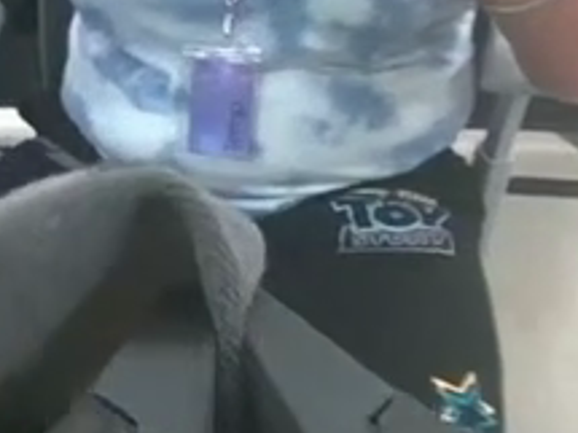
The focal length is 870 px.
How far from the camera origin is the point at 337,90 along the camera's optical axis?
0.765 m

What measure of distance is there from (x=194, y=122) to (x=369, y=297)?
0.209 meters

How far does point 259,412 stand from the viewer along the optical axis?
84mm

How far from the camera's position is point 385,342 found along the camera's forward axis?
734mm

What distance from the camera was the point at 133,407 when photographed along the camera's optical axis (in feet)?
0.233

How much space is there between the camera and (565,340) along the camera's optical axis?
5.049ft

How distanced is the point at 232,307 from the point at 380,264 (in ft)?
2.221

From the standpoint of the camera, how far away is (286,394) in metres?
0.077

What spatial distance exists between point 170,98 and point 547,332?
39.35 inches

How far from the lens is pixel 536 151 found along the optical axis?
2.025 m

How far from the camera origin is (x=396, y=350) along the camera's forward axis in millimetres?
730

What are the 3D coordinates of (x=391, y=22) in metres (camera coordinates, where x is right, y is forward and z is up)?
(0.083, 0.753, 0.164)

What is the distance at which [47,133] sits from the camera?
2.954ft

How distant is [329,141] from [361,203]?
2.58 inches

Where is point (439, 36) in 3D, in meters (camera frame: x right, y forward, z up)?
(0.131, 0.805, 0.162)

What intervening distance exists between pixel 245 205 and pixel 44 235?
0.693m

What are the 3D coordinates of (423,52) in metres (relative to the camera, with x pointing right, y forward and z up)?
(0.116, 0.800, 0.147)

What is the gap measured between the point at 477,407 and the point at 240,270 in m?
0.658
